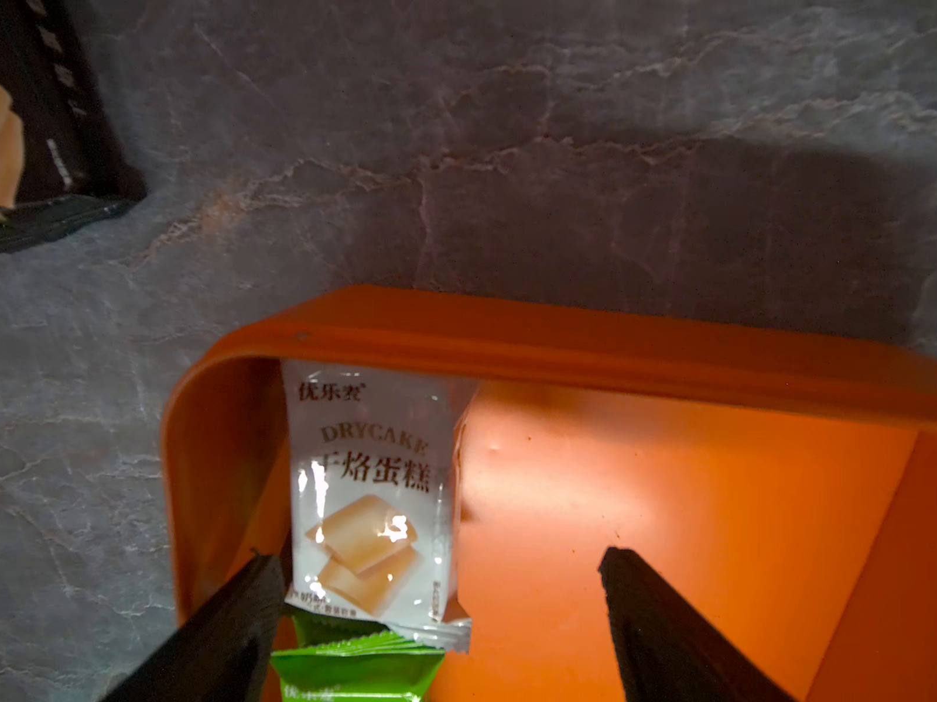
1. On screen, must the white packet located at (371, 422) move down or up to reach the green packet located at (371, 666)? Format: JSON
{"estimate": "down"}
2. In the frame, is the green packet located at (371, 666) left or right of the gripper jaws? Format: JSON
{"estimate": "left"}
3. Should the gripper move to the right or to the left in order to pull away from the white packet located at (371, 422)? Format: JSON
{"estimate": "right"}
